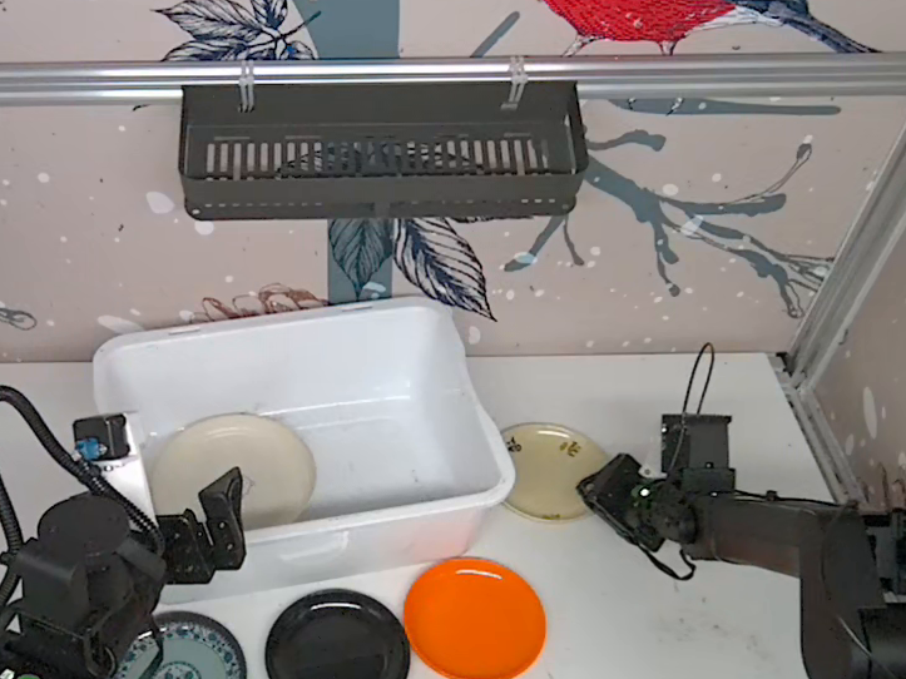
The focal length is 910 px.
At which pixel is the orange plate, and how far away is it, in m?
(471, 618), 0.990 m
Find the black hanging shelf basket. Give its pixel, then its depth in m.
(247, 155), 0.967 m
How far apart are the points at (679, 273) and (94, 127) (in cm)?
75.9
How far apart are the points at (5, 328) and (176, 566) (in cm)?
68.8
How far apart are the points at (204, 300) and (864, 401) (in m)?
0.860
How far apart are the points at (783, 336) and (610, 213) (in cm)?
34.7
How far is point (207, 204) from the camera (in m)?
0.949
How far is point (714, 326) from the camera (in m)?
1.248
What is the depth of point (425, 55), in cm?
98.3
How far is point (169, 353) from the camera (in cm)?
107.9
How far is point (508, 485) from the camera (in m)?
0.933
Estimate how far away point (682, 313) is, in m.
1.245
